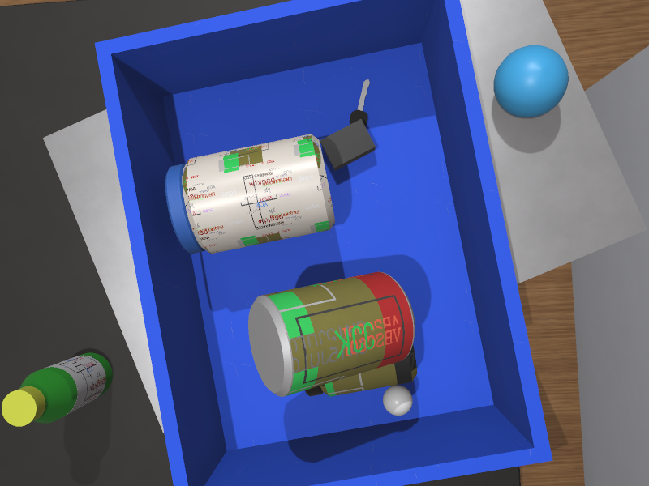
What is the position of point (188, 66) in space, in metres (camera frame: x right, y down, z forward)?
(-0.127, -0.165, 0.485)

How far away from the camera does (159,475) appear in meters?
0.544

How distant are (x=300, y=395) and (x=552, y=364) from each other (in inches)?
31.10

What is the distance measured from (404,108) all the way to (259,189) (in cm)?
19.5

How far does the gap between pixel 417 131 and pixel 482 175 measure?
13.8 centimetres

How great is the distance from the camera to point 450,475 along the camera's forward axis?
1.343ft

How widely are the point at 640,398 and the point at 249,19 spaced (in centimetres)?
86.5

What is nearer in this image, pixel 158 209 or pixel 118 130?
pixel 118 130

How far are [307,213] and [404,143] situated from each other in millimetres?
154

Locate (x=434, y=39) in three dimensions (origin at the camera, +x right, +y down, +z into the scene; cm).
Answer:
(10.1, -18.7, 47.7)

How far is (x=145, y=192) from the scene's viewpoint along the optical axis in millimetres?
450

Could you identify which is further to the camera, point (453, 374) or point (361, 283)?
point (453, 374)

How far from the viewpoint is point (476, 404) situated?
1.719 ft

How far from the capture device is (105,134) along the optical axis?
55.4cm

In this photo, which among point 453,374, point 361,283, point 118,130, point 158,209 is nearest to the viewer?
point 361,283

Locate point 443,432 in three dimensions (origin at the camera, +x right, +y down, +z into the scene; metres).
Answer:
(0.108, 0.173, 0.475)

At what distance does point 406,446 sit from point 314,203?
0.228 m

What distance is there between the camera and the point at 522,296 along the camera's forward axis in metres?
1.129

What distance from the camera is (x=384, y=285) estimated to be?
1.301ft

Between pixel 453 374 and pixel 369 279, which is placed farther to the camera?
pixel 453 374

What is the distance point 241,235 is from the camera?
0.448 m

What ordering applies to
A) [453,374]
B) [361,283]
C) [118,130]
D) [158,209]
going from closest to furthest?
[361,283] → [118,130] → [158,209] → [453,374]

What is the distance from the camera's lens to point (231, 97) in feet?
1.787
